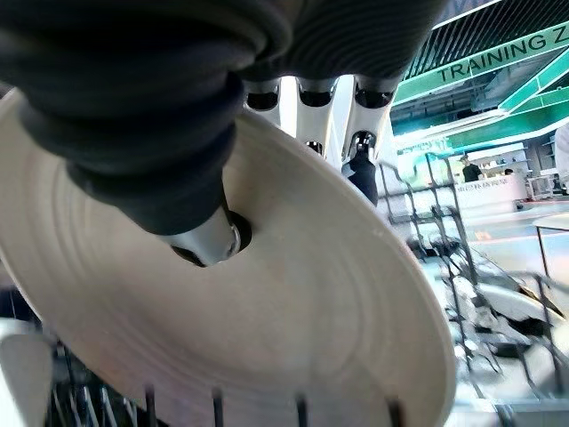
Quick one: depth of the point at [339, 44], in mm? about 73 mm
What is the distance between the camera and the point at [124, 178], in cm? about 6.0 cm
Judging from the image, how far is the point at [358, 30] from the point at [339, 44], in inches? about 0.2 in
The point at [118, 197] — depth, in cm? about 6.2 cm
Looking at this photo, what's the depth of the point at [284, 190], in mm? about 96 mm
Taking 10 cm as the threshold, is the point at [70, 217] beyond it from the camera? yes
